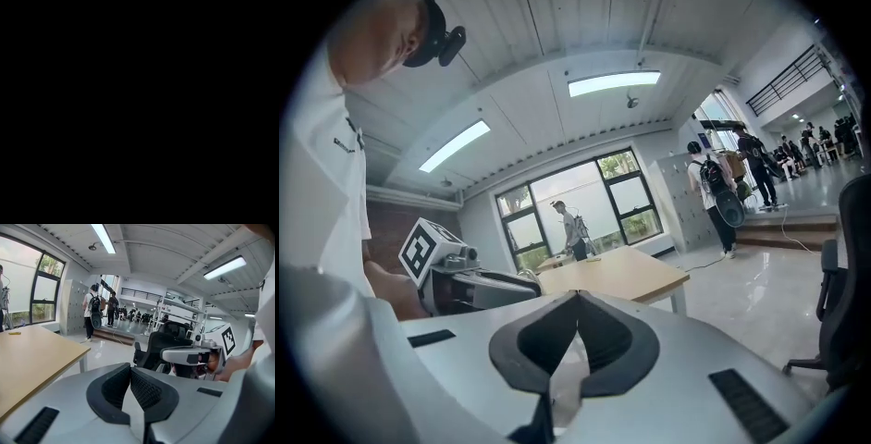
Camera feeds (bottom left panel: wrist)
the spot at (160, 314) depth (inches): 100.7
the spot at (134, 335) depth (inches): 127.7
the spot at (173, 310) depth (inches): 120.6
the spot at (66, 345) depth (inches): 17.6
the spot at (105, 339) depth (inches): 102.1
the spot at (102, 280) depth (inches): 153.1
